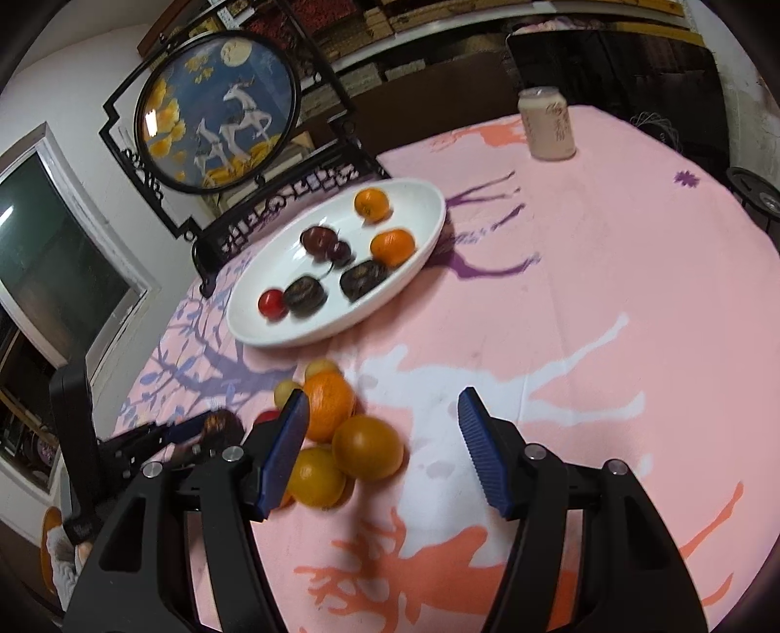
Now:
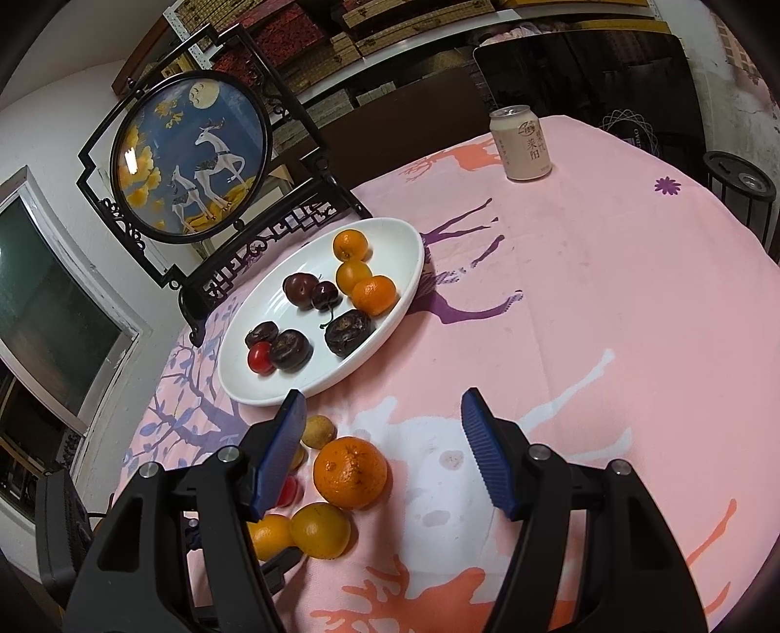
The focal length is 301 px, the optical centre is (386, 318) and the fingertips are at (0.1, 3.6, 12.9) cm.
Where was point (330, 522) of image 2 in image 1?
[327, 466]
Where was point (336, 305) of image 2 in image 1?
[351, 260]
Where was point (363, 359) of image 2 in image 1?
[377, 306]
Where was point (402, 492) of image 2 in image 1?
[406, 440]
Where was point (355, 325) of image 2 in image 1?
[371, 272]
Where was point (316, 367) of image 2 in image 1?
[328, 313]
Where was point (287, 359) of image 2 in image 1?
[300, 303]
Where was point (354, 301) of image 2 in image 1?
[373, 249]
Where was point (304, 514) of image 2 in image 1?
[301, 456]
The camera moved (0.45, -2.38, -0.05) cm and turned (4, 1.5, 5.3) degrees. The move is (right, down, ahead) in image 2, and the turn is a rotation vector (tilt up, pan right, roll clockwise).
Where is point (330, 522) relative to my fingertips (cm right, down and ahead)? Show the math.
Same point in image 1: (327, 466)
Lens distortion: too large to triangulate
Depth ≈ 13.9 cm
Right of the camera ≈ -3.2 cm
Down from the camera ≈ 11.6 cm
Offset = (right, down, depth) - fingertips = (-3.2, 11.6, 13.9) - (0.1, 3.6, 12.9) = (-3.3, 8.0, 1.0) cm
Between the fingers? no
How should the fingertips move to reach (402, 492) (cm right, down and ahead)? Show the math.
Same point in image 1: (406, 440)
Lens distortion: too large to triangulate
Depth ≈ 15.7 cm
Right of the camera ≈ 1.0 cm
Down from the camera ≈ 10.4 cm
Offset = (right, down, depth) - fingertips = (1.0, 10.4, 15.7) - (0.1, 3.6, 12.9) = (0.9, 6.8, 2.8) cm
Between the fingers? no
